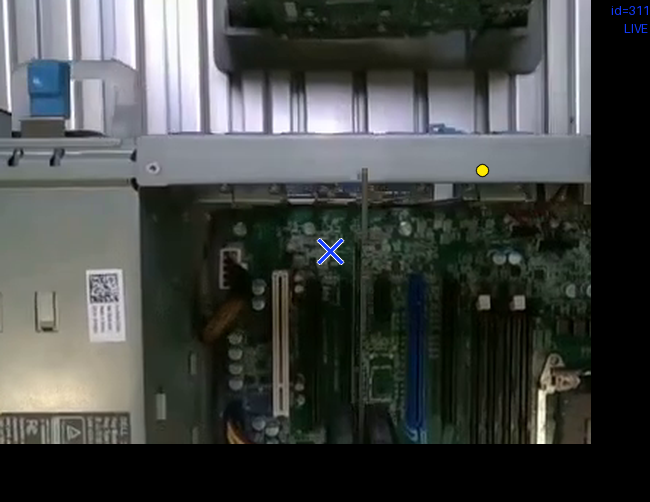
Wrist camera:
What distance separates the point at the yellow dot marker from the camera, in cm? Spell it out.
twenty centimetres

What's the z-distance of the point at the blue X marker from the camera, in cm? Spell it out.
thirty-five centimetres

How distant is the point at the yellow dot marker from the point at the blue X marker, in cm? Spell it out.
sixteen centimetres

